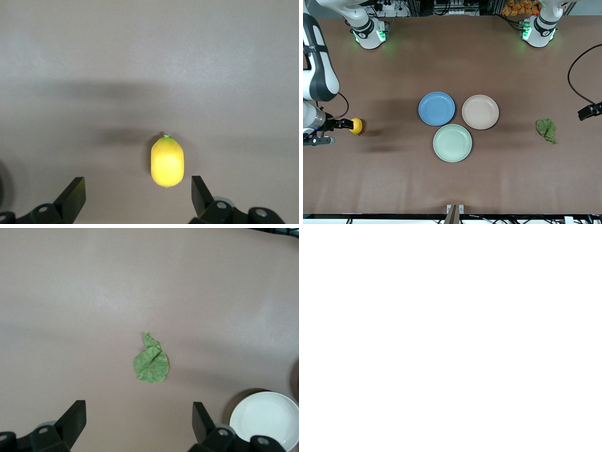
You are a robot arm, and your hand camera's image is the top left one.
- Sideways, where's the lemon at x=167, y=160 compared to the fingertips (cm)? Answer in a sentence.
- The left-right offset of the lemon at x=167, y=160 with respect to the end effector is 3.9 centimetres to the right.
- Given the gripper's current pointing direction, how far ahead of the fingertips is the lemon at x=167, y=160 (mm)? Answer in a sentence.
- Along the tool axis, the lemon at x=167, y=160 sits beyond the tool tip by 114 millimetres.
